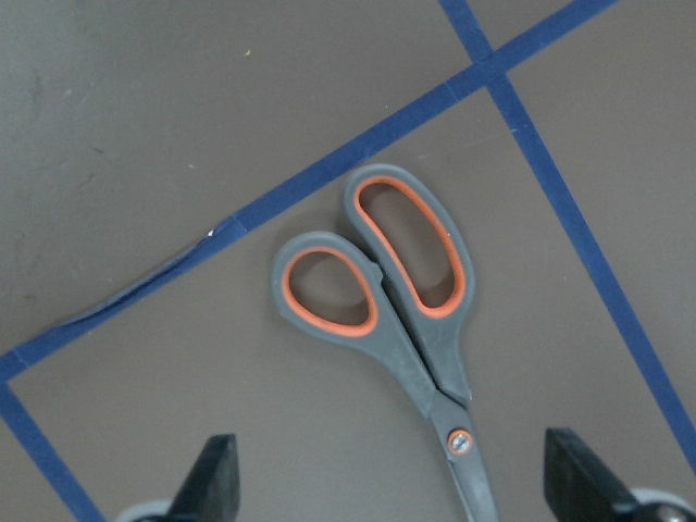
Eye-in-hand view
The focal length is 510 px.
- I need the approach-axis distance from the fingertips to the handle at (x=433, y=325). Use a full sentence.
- For the fingertips to be even with the handle at (x=433, y=325), the arm must advance 49 millimetres.
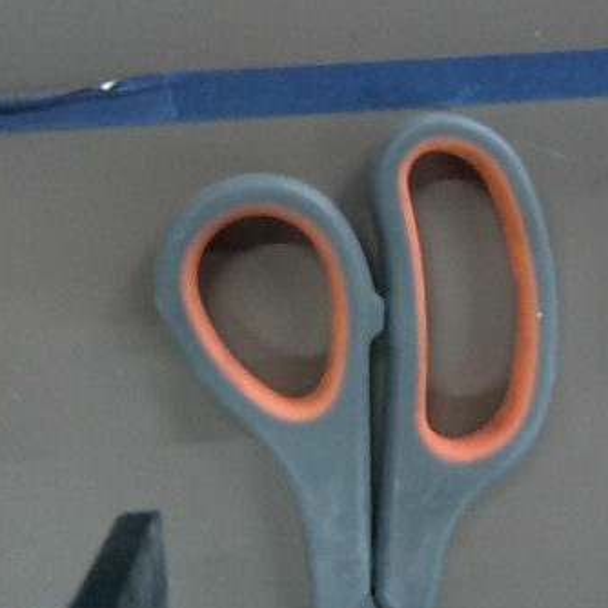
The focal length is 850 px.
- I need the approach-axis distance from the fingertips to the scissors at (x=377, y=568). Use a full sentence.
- For the fingertips to be even with the scissors at (x=377, y=568), the arm must advance 8 millimetres.
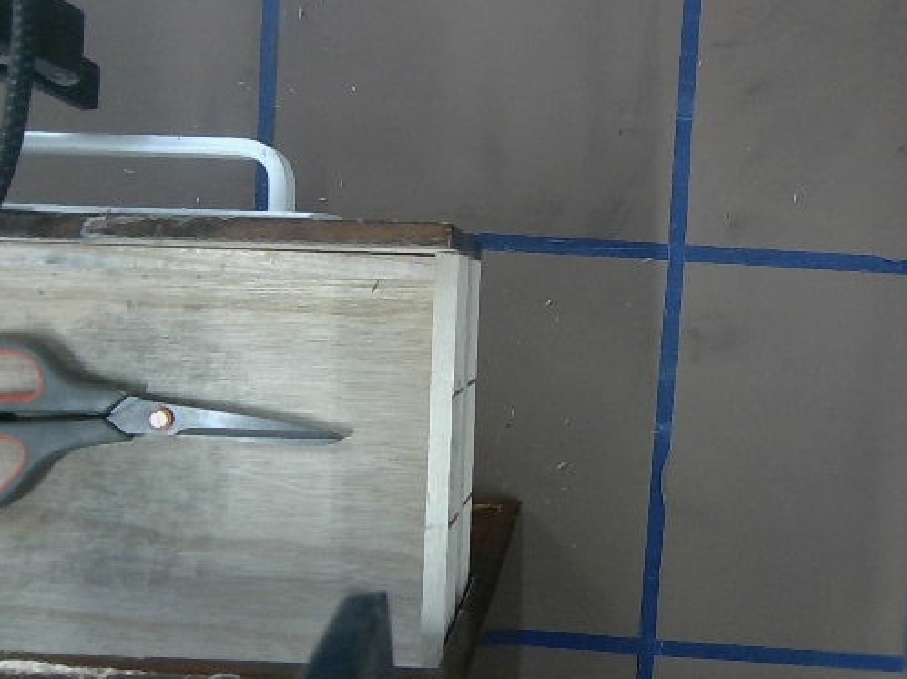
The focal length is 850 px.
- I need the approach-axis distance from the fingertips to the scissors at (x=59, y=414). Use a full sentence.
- For the fingertips to be even with the scissors at (x=59, y=414), the arm must advance 214 millimetres.
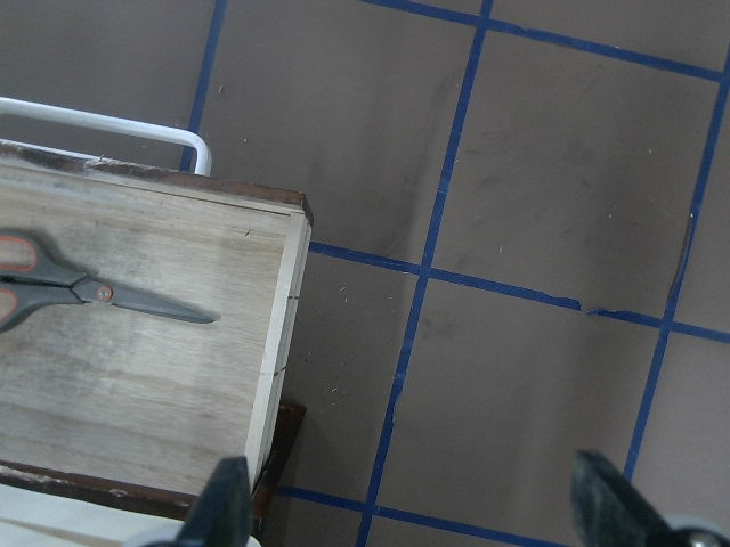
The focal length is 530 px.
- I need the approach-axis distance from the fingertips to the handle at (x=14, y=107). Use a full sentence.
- For the fingertips to be even with the handle at (x=14, y=107), the arm must advance 217 millimetres.
